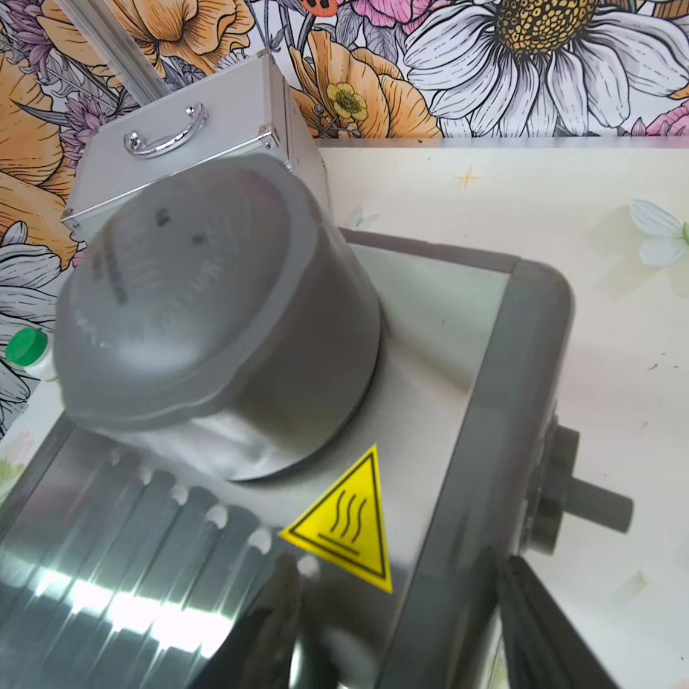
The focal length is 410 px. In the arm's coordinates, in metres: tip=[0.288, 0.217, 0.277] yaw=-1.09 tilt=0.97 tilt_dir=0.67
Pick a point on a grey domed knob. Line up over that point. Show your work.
Grey domed knob: at (207, 303)
Where the gripper would land: (405, 574)
Offset right in the picture ≈ -0.030 m
Offset up in the picture ≈ 0.046 m
Picture right, in the arm's axes = (cos(yaw), sin(yaw)) = (cos(-1.09), sin(-1.09)) = (0.462, -0.887)
Picture up, in the arm's axes = (-sin(yaw), cos(yaw)) = (0.887, 0.462)
Move = offset right × picture right + offset up × picture up = -0.030 × (0.462, -0.887) + 0.046 × (0.887, 0.462) = (0.027, 0.048) m
Goal = tip + move = (0.288, 0.217) + (0.027, 0.048) = (0.315, 0.265) m
Distance to move = √(0.027² + 0.048²) = 0.055 m
Lined up before the move (within 0.02 m)? 0.055 ≥ 0.02, so no
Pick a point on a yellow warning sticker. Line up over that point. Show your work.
Yellow warning sticker: at (351, 521)
Where the gripper would land: (405, 574)
Offset right in the picture ≈ -0.015 m
Offset up in the picture ≈ 0.011 m
Picture right, in the arm's axes = (cos(yaw), sin(yaw)) = (cos(-1.09), sin(-1.09)) = (0.462, -0.887)
Picture up, in the arm's axes = (-sin(yaw), cos(yaw)) = (0.887, 0.462)
Move = offset right × picture right + offset up × picture up = -0.015 × (0.462, -0.887) + 0.011 × (0.887, 0.462) = (0.003, 0.018) m
Goal = tip + move = (0.288, 0.217) + (0.003, 0.018) = (0.291, 0.235) m
Distance to move = √(0.003² + 0.018²) = 0.018 m
Lined up before the move (within 0.02 m)? 0.018 < 0.02, so yes
